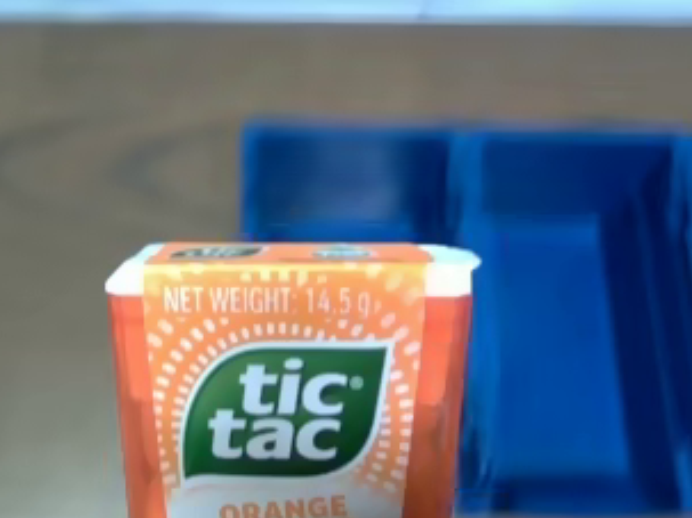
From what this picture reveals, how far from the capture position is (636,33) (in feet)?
1.55

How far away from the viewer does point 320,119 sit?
16.87 inches

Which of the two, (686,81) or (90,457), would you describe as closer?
(90,457)

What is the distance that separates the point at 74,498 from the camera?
0.34m

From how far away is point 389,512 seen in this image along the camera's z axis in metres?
0.08

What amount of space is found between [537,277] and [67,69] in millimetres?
289

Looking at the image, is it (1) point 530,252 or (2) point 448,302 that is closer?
(2) point 448,302

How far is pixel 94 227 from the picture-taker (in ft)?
1.28

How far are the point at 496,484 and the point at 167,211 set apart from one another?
8.66 inches

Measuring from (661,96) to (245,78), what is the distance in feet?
0.80

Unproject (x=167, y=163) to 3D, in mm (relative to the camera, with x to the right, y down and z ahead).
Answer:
(-99, -53, 410)

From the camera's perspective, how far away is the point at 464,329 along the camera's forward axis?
8.0 centimetres

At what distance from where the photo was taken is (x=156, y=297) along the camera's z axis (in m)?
0.07

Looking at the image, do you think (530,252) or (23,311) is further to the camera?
(530,252)

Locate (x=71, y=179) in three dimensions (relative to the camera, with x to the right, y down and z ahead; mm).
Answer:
(-151, -44, 400)

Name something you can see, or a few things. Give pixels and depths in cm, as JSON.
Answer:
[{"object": "orange candy box", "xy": [291, 473], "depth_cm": 7.7}, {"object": "blue tray", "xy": [562, 144], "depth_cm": 34.5}]

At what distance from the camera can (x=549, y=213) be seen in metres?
0.41

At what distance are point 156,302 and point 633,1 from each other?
42.9 centimetres
